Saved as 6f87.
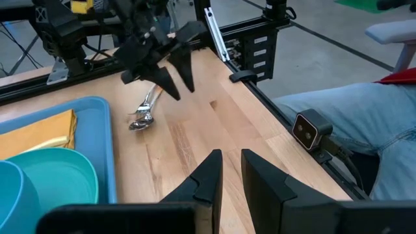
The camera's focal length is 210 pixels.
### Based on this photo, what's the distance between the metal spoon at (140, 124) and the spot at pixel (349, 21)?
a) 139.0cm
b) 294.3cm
b)

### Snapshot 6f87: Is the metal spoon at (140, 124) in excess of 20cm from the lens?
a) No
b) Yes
b)

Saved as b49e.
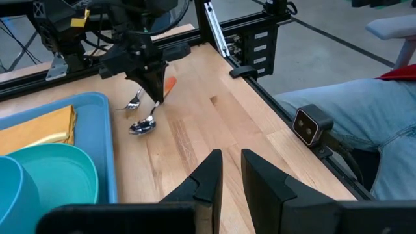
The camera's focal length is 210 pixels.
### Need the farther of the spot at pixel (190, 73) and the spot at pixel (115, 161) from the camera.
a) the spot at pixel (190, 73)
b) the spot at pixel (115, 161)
a)

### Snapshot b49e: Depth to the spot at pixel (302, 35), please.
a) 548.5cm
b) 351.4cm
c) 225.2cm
c)

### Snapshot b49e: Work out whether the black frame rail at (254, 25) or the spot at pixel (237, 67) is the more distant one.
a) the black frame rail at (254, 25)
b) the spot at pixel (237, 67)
a)

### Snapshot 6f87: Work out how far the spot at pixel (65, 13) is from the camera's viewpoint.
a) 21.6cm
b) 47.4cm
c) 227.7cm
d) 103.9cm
b)

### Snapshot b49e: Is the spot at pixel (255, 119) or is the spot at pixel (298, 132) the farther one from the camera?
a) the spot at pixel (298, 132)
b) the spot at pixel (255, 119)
b)

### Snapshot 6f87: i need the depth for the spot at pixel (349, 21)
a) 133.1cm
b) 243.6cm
b)

